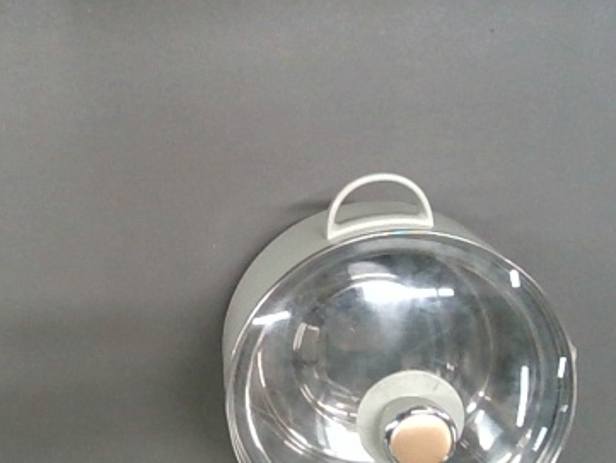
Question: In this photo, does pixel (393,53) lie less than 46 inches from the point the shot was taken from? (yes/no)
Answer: yes

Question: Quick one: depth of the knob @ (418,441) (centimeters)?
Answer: 40.7 centimeters

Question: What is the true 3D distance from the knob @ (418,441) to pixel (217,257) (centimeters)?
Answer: 23.8 centimeters

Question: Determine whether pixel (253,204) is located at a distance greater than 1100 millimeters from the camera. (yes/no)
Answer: no

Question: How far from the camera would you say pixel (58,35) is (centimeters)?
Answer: 51.9 centimeters

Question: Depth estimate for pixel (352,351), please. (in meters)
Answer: 0.562 meters

